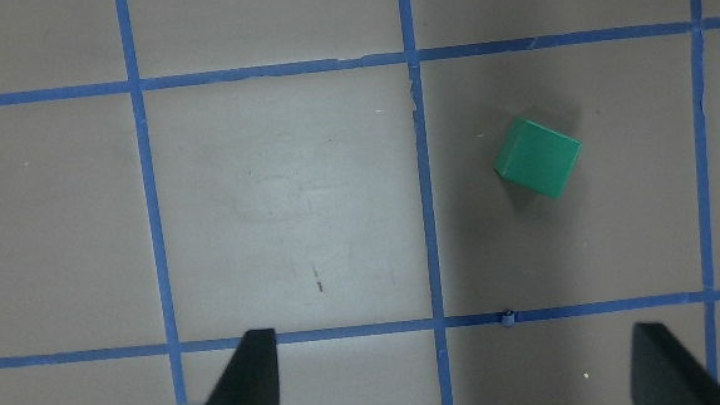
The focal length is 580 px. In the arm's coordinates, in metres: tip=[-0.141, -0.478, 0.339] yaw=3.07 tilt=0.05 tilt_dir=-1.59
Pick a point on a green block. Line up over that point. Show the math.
Green block: pixel (536, 158)
Spot straight below the gripper: (423, 171)
Gap right in the image ≈ 0.086 m
Gap up in the image ≈ 0.015 m
Image right, in the arm's axes = (cos(yaw), sin(yaw)) = (cos(3.07), sin(3.07)) = (-0.997, 0.072)
Image up, in the arm's axes = (-sin(yaw), cos(yaw)) = (-0.072, -0.997)
Move = gap right · image right + gap up · image up = 0.086 · (-0.997, 0.072) + 0.015 · (-0.072, -0.997) = (-0.087, -0.009) m
Goal = tip + move = (-0.141, -0.478) + (-0.087, -0.009) = (-0.228, -0.487) m
Distance to move = √((-0.087)² + (-0.009)²) = 0.087 m
Lined up before the move (within 0.02 m)? 0.087 ≥ 0.02, so no
